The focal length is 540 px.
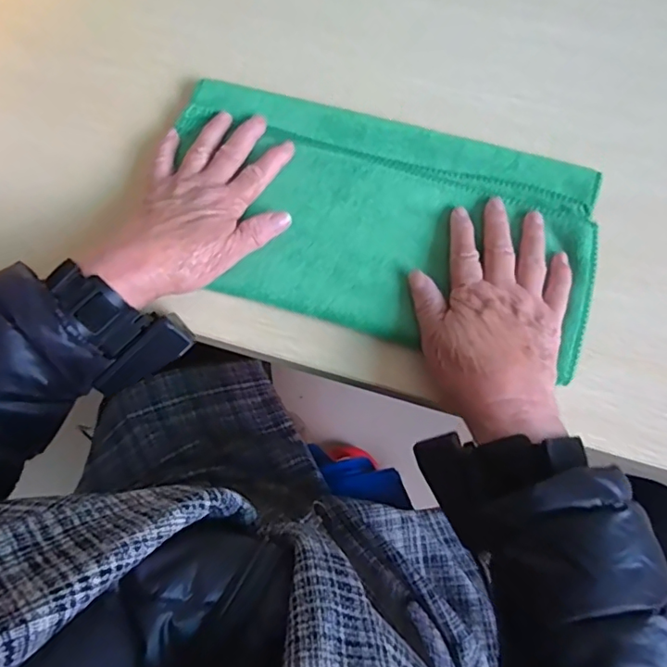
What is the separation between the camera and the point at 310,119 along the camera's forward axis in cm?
44.4

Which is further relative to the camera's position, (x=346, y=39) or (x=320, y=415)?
(x=320, y=415)

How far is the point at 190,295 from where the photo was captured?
0.389m

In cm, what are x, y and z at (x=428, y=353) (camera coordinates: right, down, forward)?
(6.2, 1.3, 35.8)

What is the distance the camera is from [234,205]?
0.397 metres

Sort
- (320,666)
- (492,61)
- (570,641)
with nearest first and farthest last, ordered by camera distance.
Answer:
(320,666) < (570,641) < (492,61)

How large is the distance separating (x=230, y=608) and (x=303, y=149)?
0.339 meters

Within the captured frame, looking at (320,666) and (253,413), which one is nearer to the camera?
(320,666)

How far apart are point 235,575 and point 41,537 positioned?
0.071 meters

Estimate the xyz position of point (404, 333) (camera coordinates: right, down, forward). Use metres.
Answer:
(0.049, 0.000, 0.383)

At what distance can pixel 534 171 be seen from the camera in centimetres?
42.3

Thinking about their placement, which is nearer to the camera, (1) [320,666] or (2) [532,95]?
(1) [320,666]

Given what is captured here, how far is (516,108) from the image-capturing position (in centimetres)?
46.8

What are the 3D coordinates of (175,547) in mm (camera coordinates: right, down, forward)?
(-60, 82, 206)

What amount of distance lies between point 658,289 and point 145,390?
17.55 inches

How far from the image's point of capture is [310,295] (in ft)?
1.283

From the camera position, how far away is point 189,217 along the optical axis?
0.374 meters

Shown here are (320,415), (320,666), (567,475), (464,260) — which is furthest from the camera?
(320,415)

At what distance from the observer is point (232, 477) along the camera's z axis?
1.448 feet

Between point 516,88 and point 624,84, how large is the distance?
0.089m

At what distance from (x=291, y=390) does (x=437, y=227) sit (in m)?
0.835

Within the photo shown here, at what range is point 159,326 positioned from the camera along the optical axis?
14.34 inches

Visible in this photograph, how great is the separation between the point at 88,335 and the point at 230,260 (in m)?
0.106
